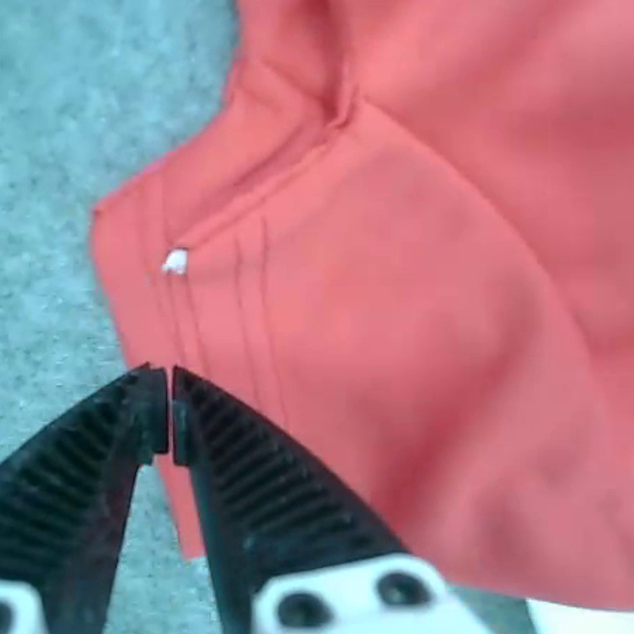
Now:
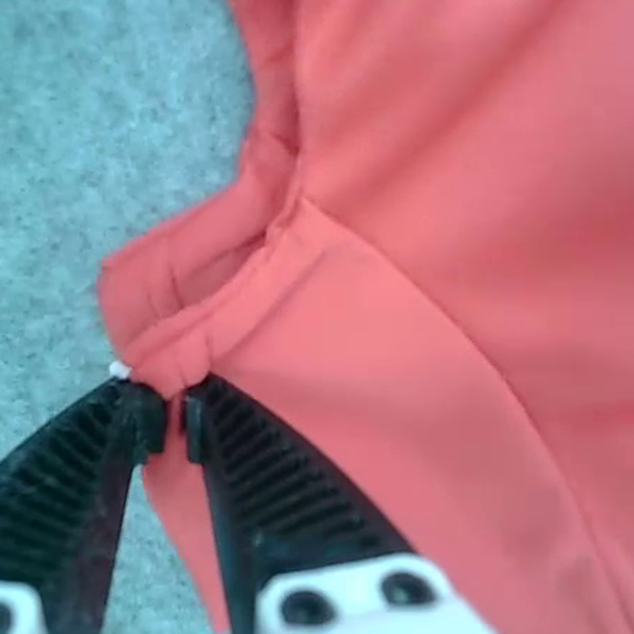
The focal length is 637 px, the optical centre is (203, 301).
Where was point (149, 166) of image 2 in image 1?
[129, 97]
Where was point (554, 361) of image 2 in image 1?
[525, 300]
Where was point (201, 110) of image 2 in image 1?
[181, 38]
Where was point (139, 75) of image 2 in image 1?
[121, 1]
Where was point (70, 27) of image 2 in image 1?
out of view
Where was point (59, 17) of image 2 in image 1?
out of view
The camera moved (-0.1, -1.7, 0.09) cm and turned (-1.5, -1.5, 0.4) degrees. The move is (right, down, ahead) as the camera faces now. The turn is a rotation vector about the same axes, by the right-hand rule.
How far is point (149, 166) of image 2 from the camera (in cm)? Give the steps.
In image 1: (129, 97)
Lens distortion: small
With the camera's turn undone = (129, 97) rotated by (1.5, 1.5, -0.4) degrees = (144, 80)
Disparity in y = 80 - 166 = -86 px
Pixels from centre = 80 - 301 = -221 px
Depth = (focal length × move down - pixels from centre × move ahead) / disparity = (637 × (-1.7) - (-221) × 0.09) / (-86) = (-1082.9 - (-19.89)) / (-86) = -1063.01 / (-86) = 12.4 cm
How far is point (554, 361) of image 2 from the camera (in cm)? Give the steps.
In image 1: (525, 300)
Lens distortion: small
With the camera's turn undone = (525, 300) rotated by (1.5, 1.5, -0.4) degrees = (546, 281)
Disparity in y = 281 - 361 = -80 px
Pixels from centre = 281 - 301 = -20 px
Depth = (focal length × move down - pixels from centre × move ahead) / disparity = (637 × (-1.7) - (-20) × 0.09) / (-80) = (-1082.9 - (-1.8)) / (-80) = -1081.1 / (-80) = 13.5 cm
